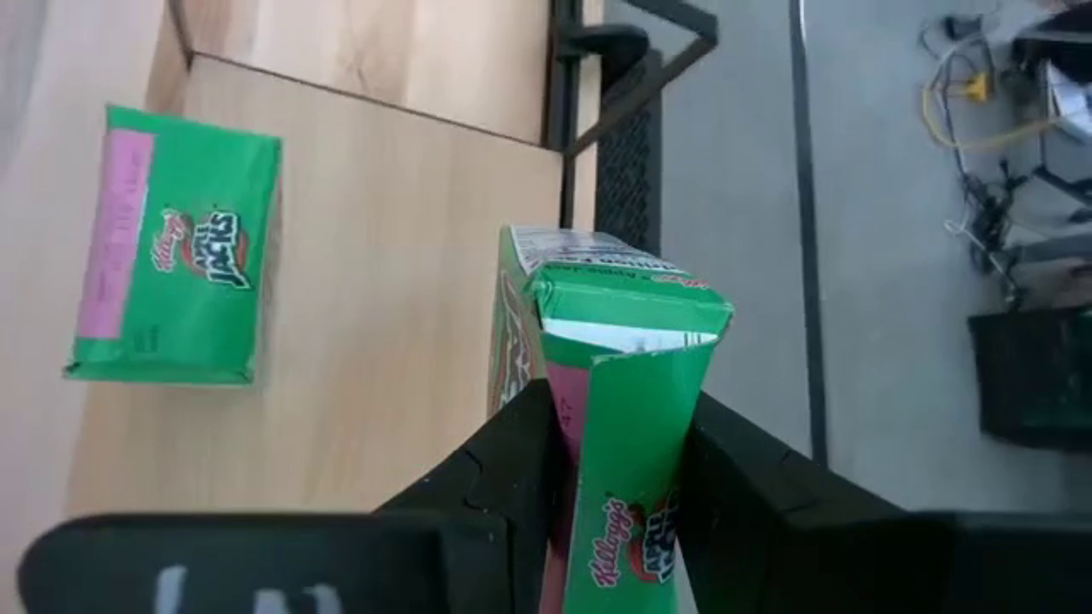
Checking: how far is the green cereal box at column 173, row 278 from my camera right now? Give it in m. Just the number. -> 0.135
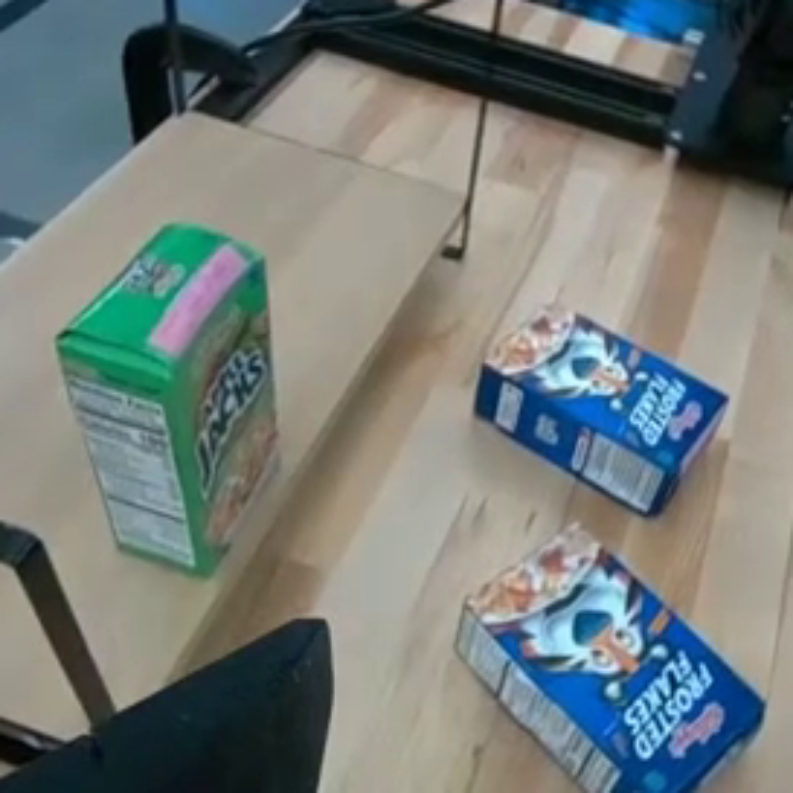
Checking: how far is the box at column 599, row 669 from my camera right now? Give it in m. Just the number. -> 0.404
